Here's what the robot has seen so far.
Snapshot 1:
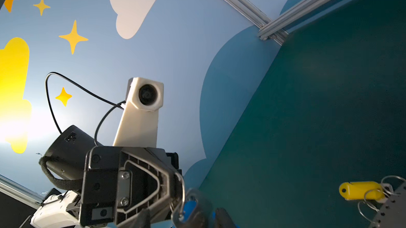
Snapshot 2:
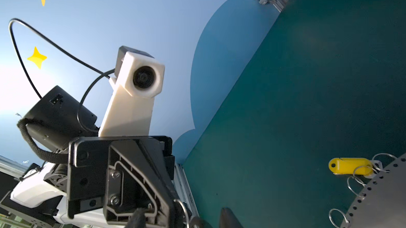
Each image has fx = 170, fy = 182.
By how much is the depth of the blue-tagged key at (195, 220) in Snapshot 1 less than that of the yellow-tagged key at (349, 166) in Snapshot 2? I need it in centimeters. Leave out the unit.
15.1
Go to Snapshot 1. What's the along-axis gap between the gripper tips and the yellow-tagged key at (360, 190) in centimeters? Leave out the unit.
10.5
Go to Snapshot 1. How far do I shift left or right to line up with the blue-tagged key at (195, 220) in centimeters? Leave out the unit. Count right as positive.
+0.9
